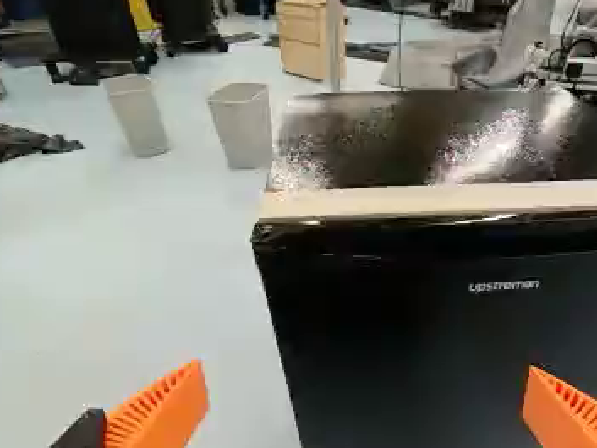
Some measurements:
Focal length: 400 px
Prompt: what is distance between pixel column 569, row 161 and pixel column 405, row 19
I need it in metres.
Response: ~6.54 meters.

Prompt: what is distance between pixel column 158, row 222 and pixel column 442, row 114
I need it in metres.
Response: ~1.67 meters.

Prompt: what is distance between pixel column 408, row 387 and pixel column 124, row 352
I need it in metres.
Response: ~1.13 meters.

